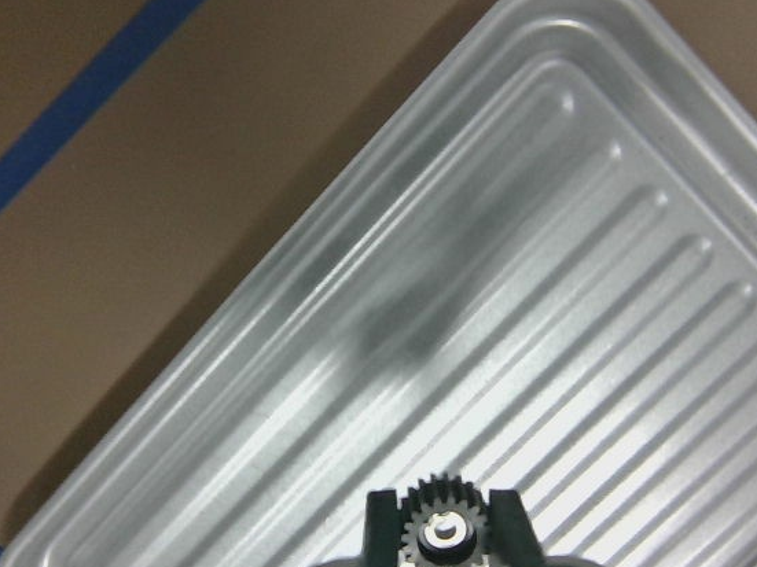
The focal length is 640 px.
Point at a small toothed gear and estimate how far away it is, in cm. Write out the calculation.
Location: (443, 511)
Endpoints: (403, 527), (485, 527)
Apparent span = 485 - 403 = 82 px
Real span ≈ 1.8 cm
Distance = focal length * real span / apparent span = 640 * 1.8 / 82 = 14.0 cm
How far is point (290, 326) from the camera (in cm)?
18.6
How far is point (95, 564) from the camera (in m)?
0.198
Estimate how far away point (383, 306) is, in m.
0.186
